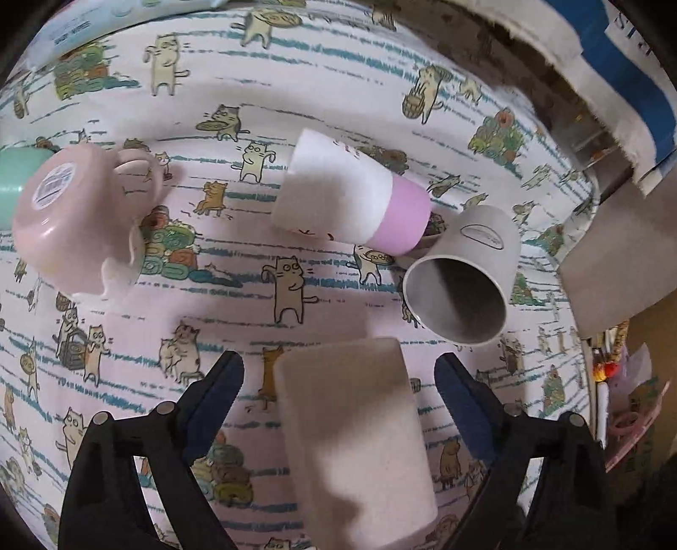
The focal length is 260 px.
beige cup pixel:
column 355, row 440
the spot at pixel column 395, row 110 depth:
16.7 cm
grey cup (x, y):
column 462, row 275
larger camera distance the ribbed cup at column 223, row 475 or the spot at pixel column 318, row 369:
no ribbed cup in this image
